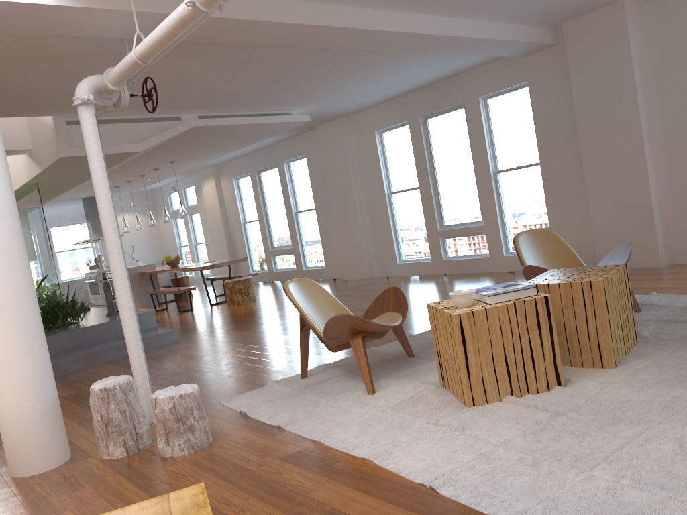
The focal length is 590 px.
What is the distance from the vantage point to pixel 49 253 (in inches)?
319

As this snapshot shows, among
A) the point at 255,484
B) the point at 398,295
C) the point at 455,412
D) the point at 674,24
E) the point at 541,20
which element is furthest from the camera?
the point at 541,20

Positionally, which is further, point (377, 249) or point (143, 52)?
point (377, 249)

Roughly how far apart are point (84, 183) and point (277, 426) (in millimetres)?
8124

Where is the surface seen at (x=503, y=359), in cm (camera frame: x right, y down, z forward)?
(85, 54, 316)

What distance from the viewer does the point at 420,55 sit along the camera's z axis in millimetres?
6542

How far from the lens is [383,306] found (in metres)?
4.38

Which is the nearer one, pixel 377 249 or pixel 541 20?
pixel 541 20

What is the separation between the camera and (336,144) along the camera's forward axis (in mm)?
10000

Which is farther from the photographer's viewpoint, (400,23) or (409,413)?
(400,23)

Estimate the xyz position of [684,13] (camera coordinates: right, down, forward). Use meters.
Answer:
(3.33, -2.38, 5.81)

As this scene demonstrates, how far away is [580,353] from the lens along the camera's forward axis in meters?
3.52

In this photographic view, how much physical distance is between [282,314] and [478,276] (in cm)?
266

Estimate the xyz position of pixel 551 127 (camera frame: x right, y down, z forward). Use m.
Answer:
(2.49, -1.56, 7.10)

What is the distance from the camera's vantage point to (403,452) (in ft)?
9.04

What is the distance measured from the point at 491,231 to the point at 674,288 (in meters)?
3.05

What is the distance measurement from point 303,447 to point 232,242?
1095 cm

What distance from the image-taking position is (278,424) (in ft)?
11.3

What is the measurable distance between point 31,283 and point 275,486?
6.24 feet

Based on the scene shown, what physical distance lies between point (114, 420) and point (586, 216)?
566cm

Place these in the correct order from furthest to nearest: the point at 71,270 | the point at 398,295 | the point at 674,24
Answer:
1. the point at 71,270
2. the point at 674,24
3. the point at 398,295

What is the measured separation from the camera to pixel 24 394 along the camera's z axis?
3.32m

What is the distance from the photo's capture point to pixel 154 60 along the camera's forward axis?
399 cm
